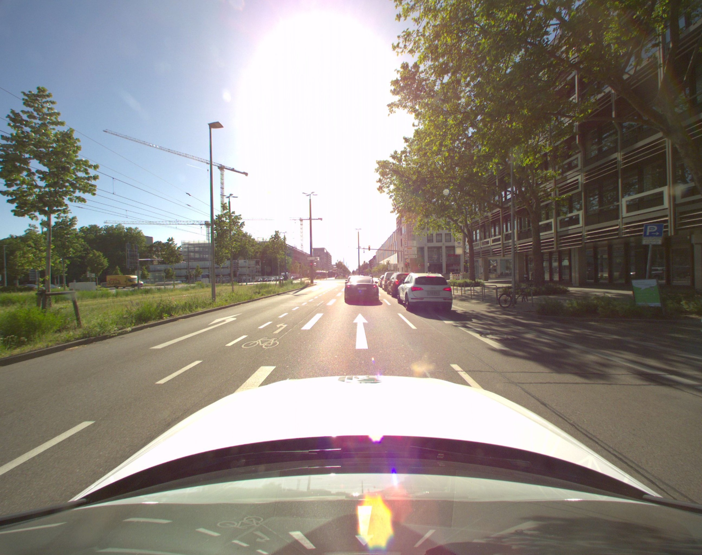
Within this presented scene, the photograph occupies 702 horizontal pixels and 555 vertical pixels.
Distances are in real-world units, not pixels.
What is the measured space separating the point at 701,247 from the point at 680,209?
7.78ft

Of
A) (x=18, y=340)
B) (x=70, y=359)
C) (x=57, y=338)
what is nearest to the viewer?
(x=70, y=359)

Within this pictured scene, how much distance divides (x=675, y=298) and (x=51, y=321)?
1897cm

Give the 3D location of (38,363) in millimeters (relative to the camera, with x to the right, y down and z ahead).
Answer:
(-5512, 1508, 4566)

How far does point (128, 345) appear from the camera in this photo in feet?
18.8

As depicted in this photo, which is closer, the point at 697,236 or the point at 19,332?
the point at 19,332

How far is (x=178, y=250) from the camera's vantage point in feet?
91.8

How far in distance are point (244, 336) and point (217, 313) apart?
4.75 meters

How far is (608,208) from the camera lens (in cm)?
1934

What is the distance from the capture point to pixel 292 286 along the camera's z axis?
27807mm

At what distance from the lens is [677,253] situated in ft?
55.5

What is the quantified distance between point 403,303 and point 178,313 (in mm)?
10029

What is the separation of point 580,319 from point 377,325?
22.9 ft

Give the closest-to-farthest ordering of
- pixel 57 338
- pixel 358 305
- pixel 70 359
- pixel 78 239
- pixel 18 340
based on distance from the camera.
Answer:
pixel 70 359 < pixel 18 340 < pixel 57 338 < pixel 358 305 < pixel 78 239

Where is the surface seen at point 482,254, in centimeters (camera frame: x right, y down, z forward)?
(1585, -270, 3279)

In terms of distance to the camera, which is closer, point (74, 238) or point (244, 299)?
point (244, 299)

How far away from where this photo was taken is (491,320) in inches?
347

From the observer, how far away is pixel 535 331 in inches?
278

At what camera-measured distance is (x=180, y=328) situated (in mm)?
7483

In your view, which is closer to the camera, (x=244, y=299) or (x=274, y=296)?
(x=244, y=299)

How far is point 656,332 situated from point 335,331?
8368 mm

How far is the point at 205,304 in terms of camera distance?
1198 cm

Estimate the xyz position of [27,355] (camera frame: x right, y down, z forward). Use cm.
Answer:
(-602, 145, 482)
